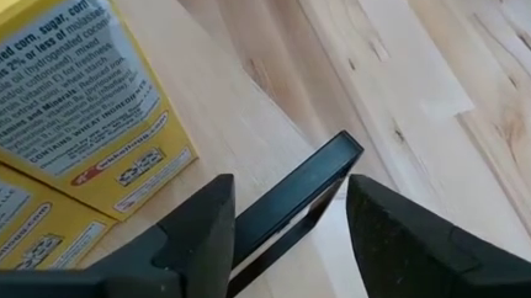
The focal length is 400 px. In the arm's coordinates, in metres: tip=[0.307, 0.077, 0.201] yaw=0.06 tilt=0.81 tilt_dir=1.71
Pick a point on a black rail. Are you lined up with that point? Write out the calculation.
Black rail: pixel (295, 202)
Where the gripper would land if lowered straight down: (293, 216)
Gap right in the picture ≈ 0.000 m
Gap up in the picture ≈ 0.005 m
Picture right, in the arm's axes = (cos(yaw), sin(yaw)) = (cos(0.06), sin(0.06)) = (0.998, 0.060)
Picture up, in the arm's axes = (-sin(yaw), cos(yaw)) = (-0.060, 0.998)
Move = gap right × picture right + gap up × picture up = 0.000 × (0.998, 0.060) + 0.005 × (-0.060, 0.998) = (0.000, 0.005) m
Goal = tip + move = (0.307, 0.077) + (0.000, 0.005) = (0.307, 0.082) m
Distance to move = √(0.000² + 0.005²) = 0.005 m
Lined up (within 0.02 m)? 0.005 < 0.02, so yes
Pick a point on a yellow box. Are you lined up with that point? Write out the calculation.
Yellow box: pixel (28, 73)
Where the gripper would land if lowered straight down: (293, 216)
Gap right in the picture ≈ -0.048 m
Gap up in the picture ≈ 0.009 m
Picture right, in the arm's axes = (cos(yaw), sin(yaw)) = (cos(0.06), sin(0.06)) = (0.998, 0.060)
Picture up, in the arm's axes = (-sin(yaw), cos(yaw)) = (-0.060, 0.998)
Move = gap right × picture right + gap up × picture up = -0.048 × (0.998, 0.060) + 0.009 × (-0.060, 0.998) = (-0.048, 0.006) m
Goal = tip + move = (0.307, 0.077) + (-0.048, 0.006) = (0.259, 0.083) m
Distance to move = √((-0.048)² + 0.006²) = 0.048 m
Lined up (within 0.02 m)? 0.048 ≥ 0.02, so no
